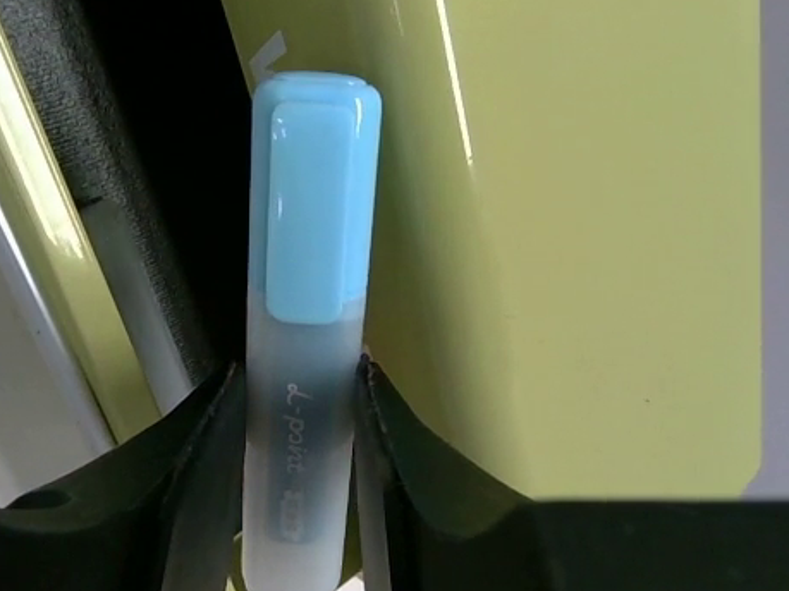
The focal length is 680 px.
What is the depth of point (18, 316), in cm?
28.3
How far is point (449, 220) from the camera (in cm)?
13.9
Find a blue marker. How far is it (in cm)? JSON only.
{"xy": [315, 119], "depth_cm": 11.6}
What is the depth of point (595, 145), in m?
0.157
